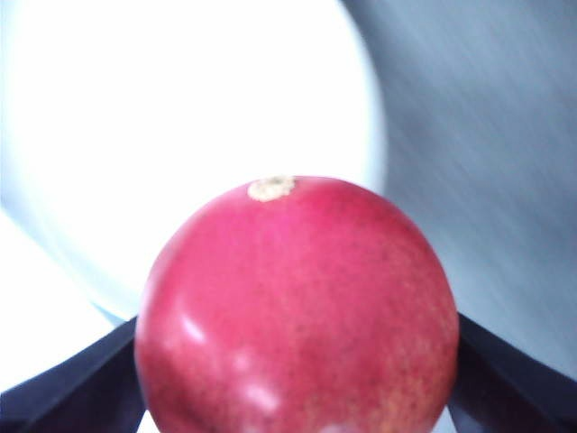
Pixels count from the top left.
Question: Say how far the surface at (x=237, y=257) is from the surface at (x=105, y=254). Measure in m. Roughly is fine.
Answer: Around 0.18 metres

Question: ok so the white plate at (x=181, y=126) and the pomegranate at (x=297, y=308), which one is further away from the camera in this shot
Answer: The white plate

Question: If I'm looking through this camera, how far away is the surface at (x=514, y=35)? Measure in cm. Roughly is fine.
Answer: Around 17 centimetres

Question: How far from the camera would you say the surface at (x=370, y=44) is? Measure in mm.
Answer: Around 186 millimetres

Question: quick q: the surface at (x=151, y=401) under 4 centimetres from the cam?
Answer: No

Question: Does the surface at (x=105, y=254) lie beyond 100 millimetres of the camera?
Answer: Yes

